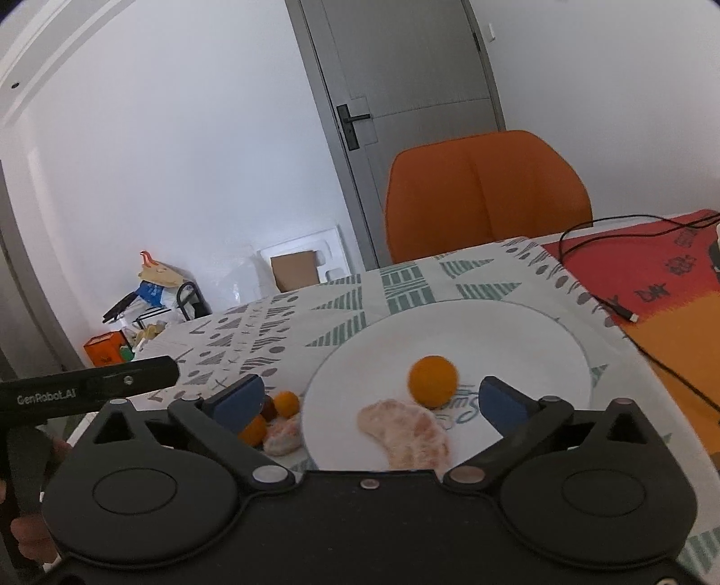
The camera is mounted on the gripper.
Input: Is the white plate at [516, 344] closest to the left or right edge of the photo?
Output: right
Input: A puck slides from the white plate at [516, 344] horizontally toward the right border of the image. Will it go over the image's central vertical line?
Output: no
